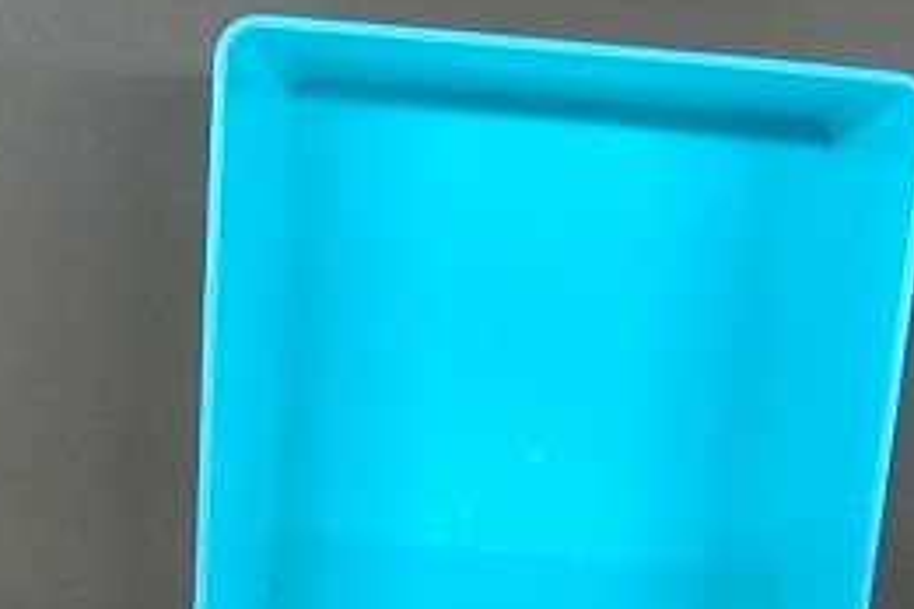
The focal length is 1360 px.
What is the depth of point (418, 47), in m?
0.441
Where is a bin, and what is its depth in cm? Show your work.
Location: (562, 61)
Edge pixels: (202, 460), (883, 505)
Apparent size = √((883 - 202)² + (505 - 460)²) = 682 px
Real size ≈ 23.7 cm
Distance from the camera = focal length · real size / apparent size = 1360 · 23.7 / 682 = 47.3 cm
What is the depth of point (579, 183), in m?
0.551
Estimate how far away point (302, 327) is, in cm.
56.0
